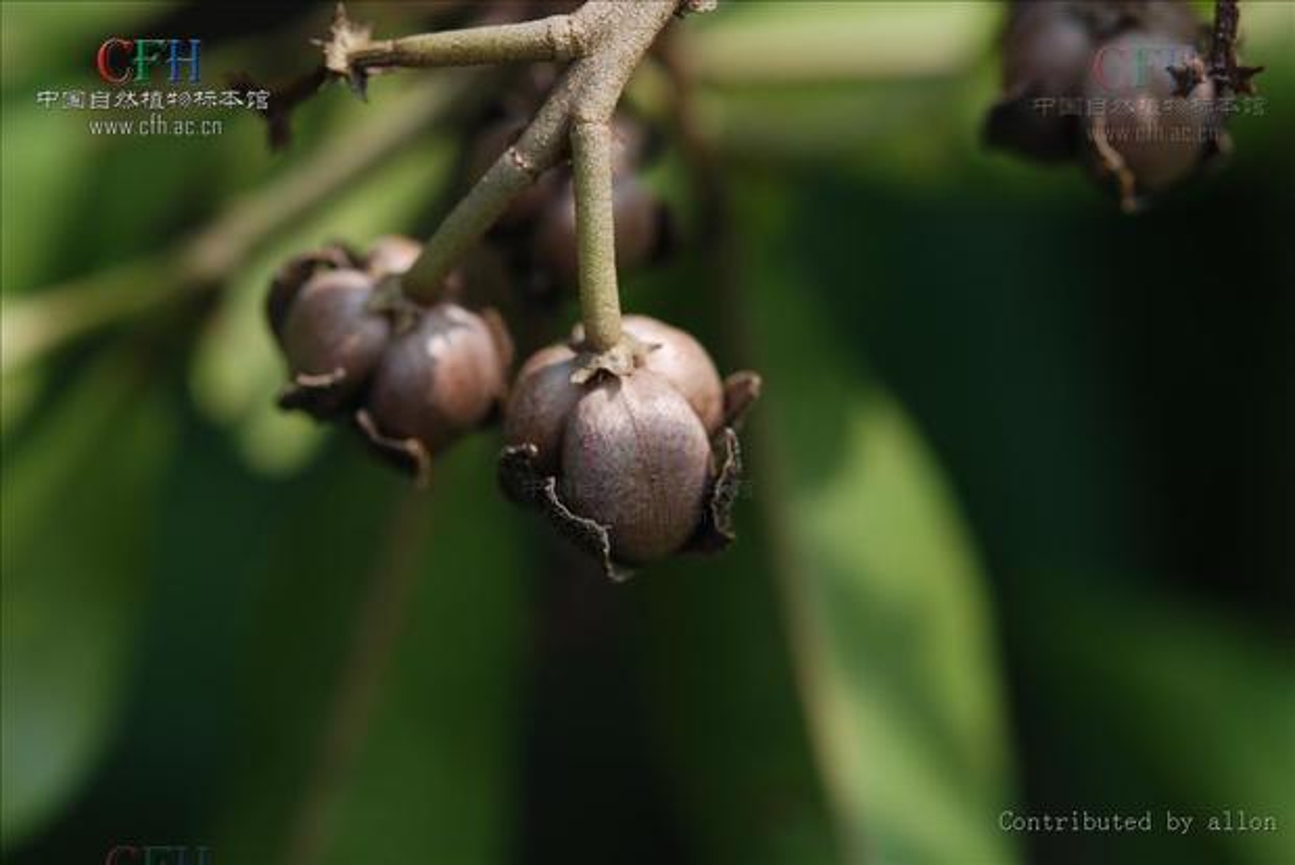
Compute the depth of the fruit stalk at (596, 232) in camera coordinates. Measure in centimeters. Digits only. 11.4
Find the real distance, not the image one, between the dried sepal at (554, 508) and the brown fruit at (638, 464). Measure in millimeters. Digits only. 4
